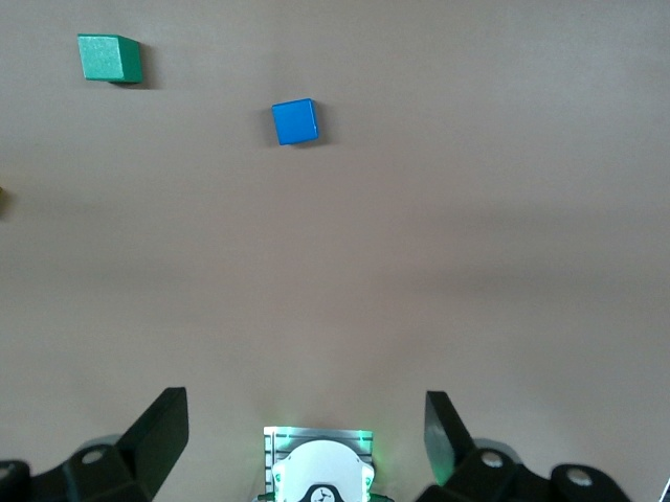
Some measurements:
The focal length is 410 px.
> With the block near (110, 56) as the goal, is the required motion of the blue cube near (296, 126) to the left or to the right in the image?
Left.
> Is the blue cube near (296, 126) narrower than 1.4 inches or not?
No.
